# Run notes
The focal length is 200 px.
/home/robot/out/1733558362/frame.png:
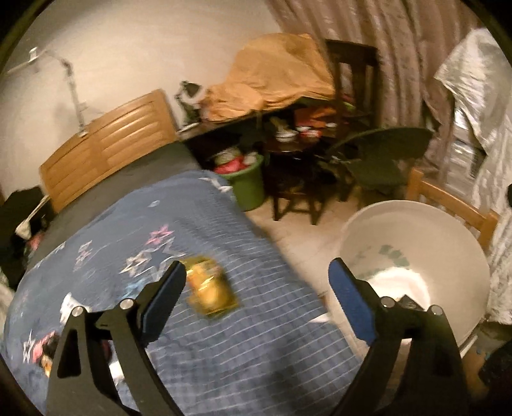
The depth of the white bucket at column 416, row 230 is two hundred seventy-six millimetres.
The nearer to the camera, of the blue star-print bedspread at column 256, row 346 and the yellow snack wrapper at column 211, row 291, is the blue star-print bedspread.
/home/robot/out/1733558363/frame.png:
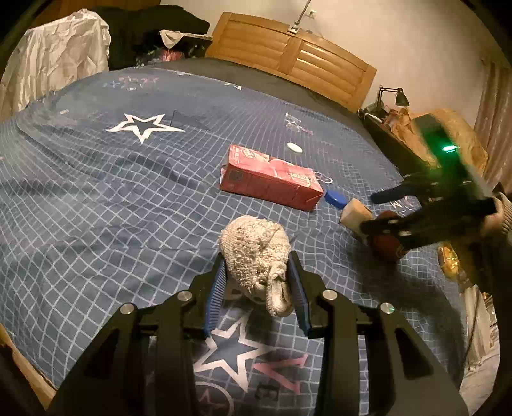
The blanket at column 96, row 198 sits one hundred fifty-nine millimetres from the camera.
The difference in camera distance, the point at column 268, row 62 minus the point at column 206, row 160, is one thousand one hundred nine millimetres.
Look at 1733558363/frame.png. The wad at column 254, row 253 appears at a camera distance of one hundred sixteen millimetres.
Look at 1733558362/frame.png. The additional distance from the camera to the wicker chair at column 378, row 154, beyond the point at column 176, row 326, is four hundred five millimetres.
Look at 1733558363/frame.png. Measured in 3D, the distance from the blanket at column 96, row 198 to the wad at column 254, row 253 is one hundred eighty-three millimetres.
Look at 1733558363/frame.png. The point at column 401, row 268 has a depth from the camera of two hundred fifty-two millimetres.
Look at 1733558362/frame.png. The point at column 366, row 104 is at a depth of nine hundred forty-two millimetres.
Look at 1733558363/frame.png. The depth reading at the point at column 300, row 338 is one hundred thirty-eight millimetres.
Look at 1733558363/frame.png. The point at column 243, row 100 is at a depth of five hundred ninety millimetres.
